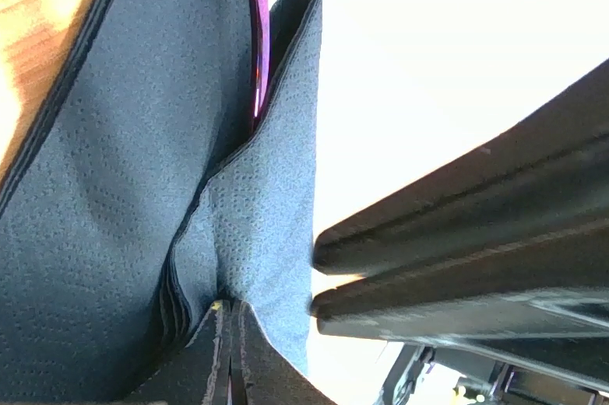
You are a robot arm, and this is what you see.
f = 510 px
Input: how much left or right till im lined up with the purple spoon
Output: 0.7 cm to the right
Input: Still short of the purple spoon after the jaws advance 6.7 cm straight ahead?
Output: No
